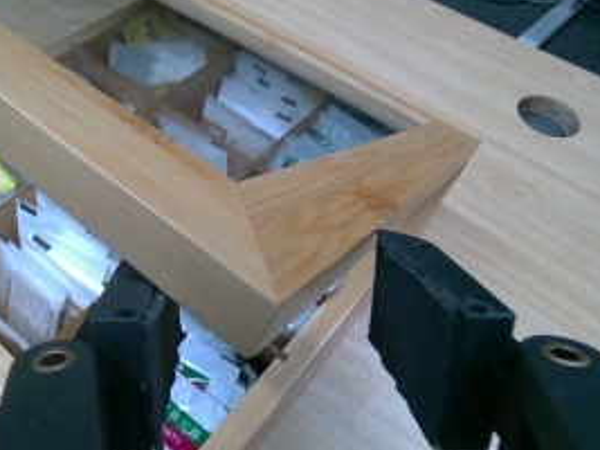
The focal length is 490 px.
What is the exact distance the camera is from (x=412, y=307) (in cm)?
8.4

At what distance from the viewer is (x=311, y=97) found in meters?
0.287

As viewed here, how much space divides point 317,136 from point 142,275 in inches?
7.79

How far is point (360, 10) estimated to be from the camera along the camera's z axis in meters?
0.478

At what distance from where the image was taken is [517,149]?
39.4 centimetres

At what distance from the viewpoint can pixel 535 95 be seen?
0.438 m

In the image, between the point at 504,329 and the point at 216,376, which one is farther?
the point at 216,376

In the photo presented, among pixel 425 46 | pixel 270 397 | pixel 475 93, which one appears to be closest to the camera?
pixel 270 397

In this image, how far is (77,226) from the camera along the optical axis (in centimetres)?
20.4

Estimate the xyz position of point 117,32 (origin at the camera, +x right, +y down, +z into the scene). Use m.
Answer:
(-0.114, -0.120, 0.295)

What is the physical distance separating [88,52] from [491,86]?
326mm

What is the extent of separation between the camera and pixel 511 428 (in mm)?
73

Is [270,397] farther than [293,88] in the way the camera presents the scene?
No

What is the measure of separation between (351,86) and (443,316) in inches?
8.38

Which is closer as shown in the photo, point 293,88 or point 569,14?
point 293,88

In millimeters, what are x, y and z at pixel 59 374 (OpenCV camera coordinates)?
(-31, 20, 60)

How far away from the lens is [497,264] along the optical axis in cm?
32.7

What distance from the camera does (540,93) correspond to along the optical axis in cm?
44.0

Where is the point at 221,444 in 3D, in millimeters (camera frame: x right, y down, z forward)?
(-26, 72, 157)

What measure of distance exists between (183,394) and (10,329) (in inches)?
3.08

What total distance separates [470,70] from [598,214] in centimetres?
16.0

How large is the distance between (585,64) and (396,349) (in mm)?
1895

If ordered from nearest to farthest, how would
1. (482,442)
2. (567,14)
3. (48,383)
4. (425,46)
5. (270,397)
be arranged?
(48,383), (482,442), (270,397), (425,46), (567,14)
